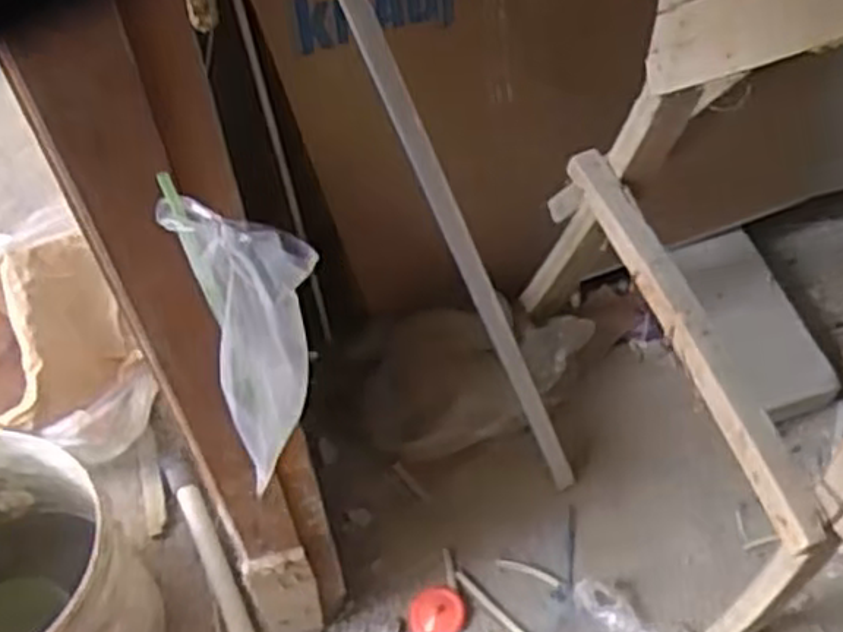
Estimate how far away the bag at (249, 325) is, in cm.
61.4
